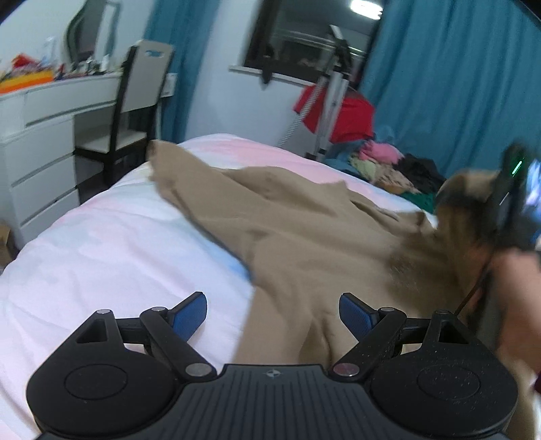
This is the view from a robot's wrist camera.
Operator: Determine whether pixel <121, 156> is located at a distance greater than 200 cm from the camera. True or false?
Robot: false
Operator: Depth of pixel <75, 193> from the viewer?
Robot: 85.6 cm
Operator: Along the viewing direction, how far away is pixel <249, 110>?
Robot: 145.7 cm
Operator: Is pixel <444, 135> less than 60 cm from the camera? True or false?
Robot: false
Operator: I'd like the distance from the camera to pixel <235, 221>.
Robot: 25.9 cm
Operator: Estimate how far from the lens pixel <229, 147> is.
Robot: 47.1 cm
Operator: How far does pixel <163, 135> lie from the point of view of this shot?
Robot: 152.0 cm
